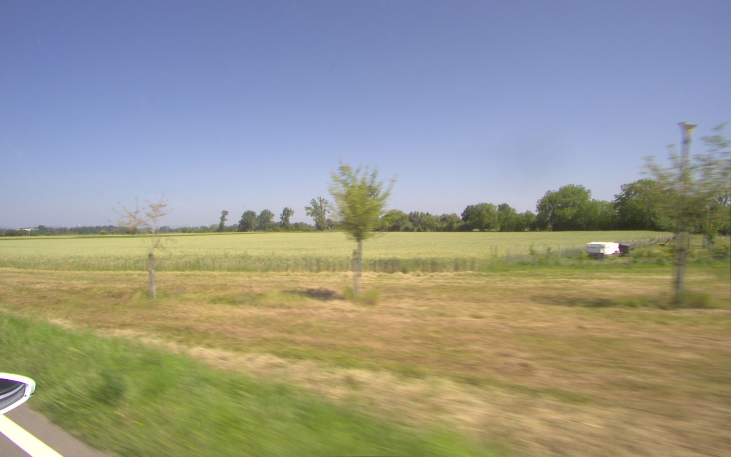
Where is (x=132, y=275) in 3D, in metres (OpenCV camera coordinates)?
(-11.60, 1.94, 18.58)

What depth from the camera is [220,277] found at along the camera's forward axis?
692 inches

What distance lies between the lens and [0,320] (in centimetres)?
623

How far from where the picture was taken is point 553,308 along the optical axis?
9736 mm

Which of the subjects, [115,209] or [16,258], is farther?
[16,258]

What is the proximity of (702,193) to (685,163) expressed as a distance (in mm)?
1318

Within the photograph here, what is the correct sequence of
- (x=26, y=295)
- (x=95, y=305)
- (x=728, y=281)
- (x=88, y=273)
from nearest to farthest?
(x=95, y=305) → (x=26, y=295) → (x=728, y=281) → (x=88, y=273)

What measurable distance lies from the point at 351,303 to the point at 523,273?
1126 centimetres

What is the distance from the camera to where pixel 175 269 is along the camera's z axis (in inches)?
801

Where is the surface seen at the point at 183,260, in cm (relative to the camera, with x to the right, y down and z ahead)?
(-1009, 133, 2071)

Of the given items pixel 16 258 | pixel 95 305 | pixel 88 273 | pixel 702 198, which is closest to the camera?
pixel 702 198

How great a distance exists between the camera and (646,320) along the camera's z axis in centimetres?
803

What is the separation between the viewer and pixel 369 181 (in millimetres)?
11320

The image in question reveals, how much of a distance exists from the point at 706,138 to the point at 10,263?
3521 cm

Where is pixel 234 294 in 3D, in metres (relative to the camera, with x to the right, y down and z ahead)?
(-4.09, 1.78, 11.65)

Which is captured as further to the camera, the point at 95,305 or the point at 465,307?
the point at 95,305

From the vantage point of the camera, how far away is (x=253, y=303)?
1086 cm

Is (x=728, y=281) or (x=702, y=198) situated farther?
(x=728, y=281)

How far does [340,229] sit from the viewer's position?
10443 mm

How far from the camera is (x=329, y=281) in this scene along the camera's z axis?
15.7 meters

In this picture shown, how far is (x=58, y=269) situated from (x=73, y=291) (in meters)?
10.3

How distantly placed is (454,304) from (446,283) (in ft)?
15.5

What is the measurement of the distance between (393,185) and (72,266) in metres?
21.5
